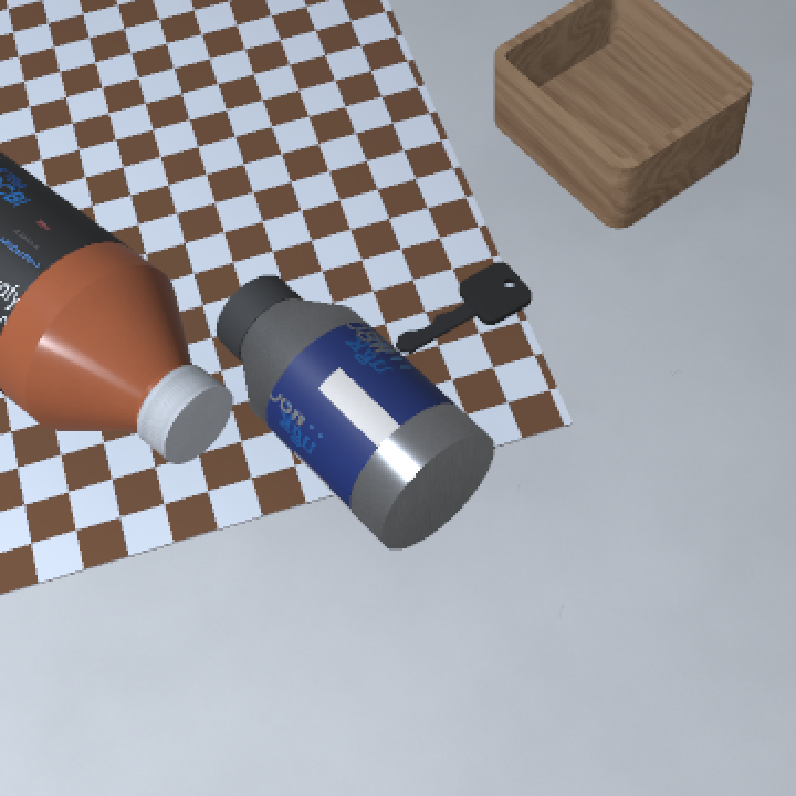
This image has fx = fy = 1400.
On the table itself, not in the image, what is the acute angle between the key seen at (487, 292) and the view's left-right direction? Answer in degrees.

32

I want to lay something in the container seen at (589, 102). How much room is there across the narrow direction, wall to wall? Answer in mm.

58

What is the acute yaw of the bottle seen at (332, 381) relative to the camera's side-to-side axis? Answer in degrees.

49

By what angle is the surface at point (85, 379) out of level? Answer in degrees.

54

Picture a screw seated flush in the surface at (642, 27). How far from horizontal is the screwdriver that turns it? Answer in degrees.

0

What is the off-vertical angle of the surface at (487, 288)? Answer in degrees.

90

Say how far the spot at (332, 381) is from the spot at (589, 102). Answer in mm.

184

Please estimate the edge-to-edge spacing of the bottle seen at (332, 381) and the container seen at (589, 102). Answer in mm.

104

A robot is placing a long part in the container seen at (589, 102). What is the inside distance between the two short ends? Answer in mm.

69

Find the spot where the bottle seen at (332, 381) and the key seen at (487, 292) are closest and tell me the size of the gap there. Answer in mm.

17

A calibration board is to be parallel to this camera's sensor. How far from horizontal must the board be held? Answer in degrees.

32

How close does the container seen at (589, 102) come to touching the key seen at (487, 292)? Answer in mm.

41

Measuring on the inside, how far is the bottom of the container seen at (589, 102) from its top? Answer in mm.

30

